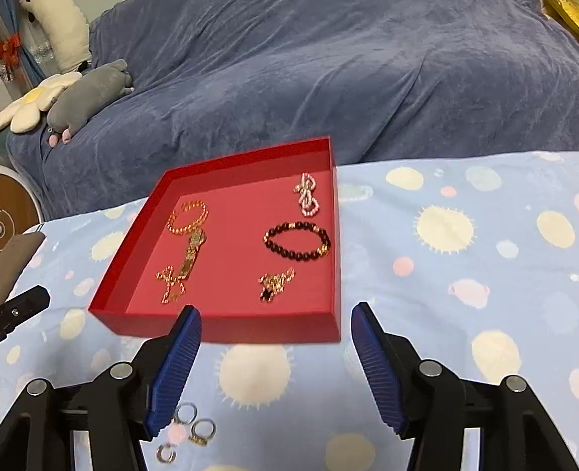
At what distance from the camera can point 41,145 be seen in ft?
3.119

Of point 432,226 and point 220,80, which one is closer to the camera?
point 432,226

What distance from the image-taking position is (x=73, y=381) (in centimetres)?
25.2

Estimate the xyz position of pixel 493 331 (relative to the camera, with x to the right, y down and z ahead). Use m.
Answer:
(0.167, 0.079, 0.204)

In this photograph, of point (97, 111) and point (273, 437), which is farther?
point (97, 111)

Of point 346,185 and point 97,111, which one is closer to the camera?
point 346,185

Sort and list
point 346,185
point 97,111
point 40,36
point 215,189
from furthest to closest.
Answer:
point 40,36, point 97,111, point 215,189, point 346,185

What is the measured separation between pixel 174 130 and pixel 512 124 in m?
0.964

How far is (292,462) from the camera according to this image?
0.583 feet

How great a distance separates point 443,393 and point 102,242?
1.585 feet

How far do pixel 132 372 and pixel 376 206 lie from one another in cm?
31.1

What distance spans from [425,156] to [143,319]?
29.48 inches

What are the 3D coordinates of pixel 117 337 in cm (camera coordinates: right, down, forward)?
(-18.4, 11.2, 28.7)

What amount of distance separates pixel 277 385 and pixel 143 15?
1610mm

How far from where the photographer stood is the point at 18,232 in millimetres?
899

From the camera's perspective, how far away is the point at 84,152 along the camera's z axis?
90.0 cm

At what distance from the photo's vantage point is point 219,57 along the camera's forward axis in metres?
1.005

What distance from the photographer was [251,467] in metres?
0.179

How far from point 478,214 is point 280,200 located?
9.20 inches

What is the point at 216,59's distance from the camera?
3.312ft

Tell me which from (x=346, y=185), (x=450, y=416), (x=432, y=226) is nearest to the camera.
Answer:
(x=450, y=416)

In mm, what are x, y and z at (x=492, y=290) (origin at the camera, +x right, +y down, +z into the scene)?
(179, 50, 229)

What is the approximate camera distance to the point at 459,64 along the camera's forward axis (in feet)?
2.084
